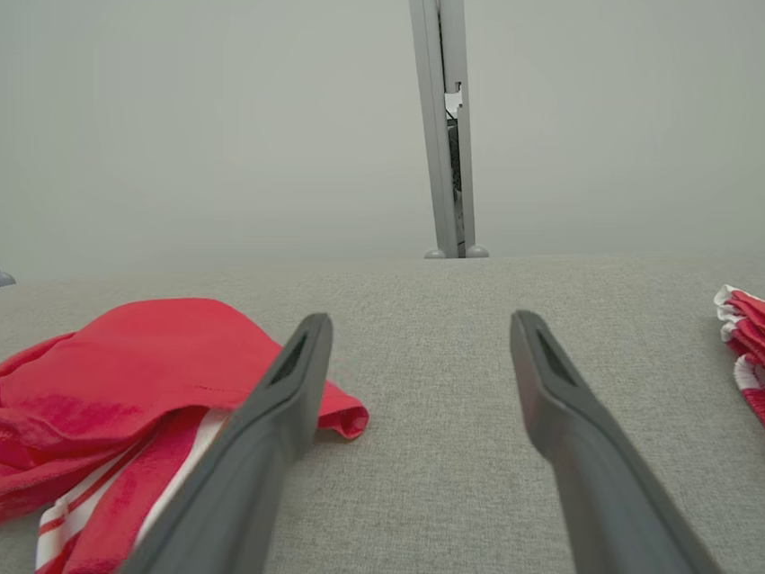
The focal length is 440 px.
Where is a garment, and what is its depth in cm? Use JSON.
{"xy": [93, 419], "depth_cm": 18.3}
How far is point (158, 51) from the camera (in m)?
0.662
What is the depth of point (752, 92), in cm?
57.8
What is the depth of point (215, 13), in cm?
62.5
